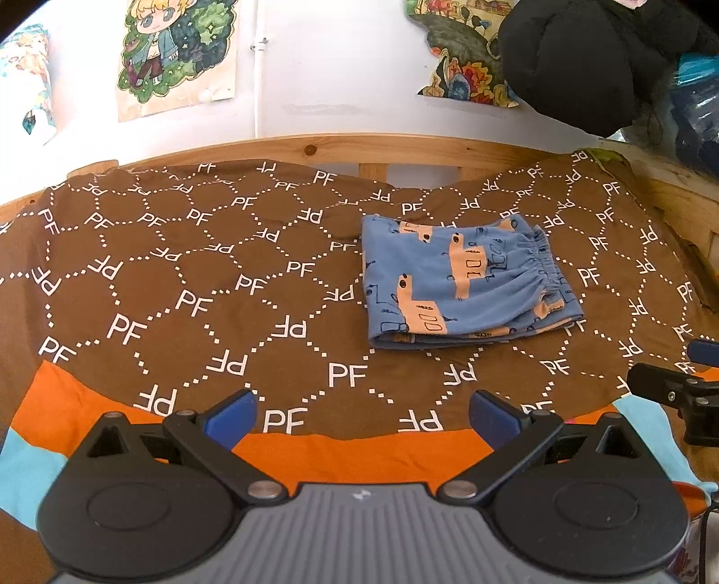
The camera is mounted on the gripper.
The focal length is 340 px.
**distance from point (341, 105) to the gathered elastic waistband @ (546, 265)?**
458 millimetres

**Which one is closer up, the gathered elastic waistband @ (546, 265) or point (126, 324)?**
point (126, 324)

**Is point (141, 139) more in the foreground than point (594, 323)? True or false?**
false

